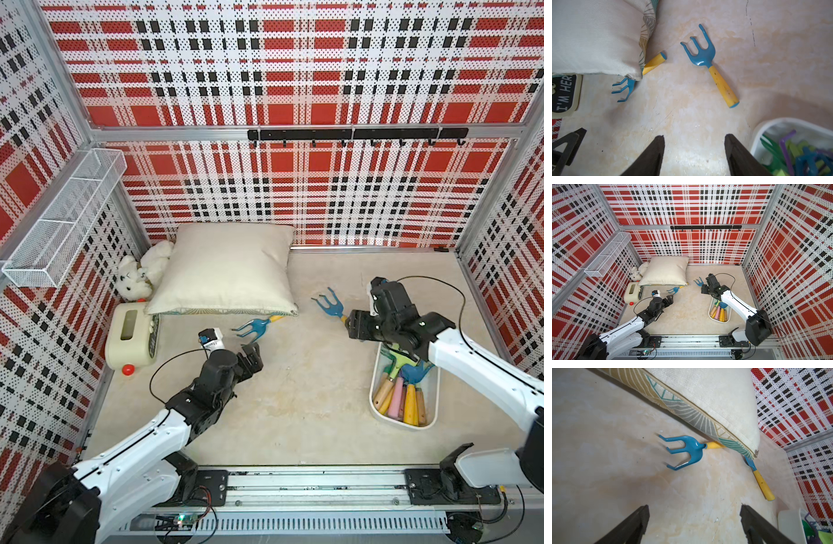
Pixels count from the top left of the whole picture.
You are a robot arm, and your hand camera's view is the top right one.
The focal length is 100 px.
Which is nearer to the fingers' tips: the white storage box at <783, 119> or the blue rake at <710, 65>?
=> white storage box
